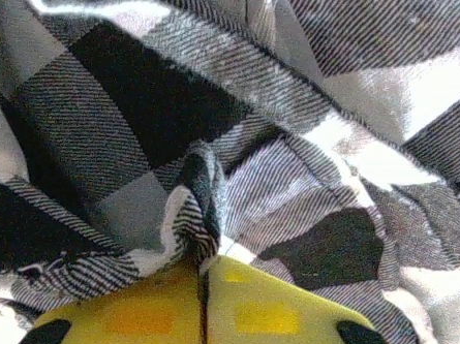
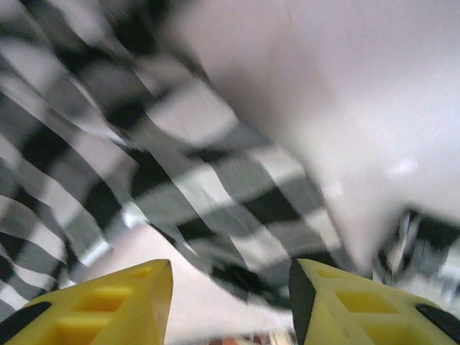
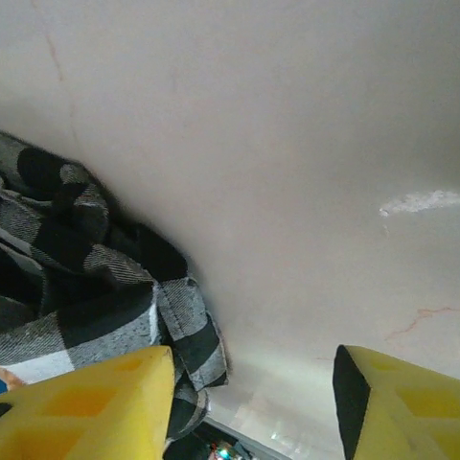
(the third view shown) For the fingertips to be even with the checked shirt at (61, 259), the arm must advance 75 millimetres.
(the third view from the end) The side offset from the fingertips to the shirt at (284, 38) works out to 19 millimetres right.
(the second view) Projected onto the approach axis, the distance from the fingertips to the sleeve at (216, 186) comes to 146 millimetres.
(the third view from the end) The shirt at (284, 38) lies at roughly 98 millimetres from the camera.
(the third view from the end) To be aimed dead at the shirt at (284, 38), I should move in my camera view up.
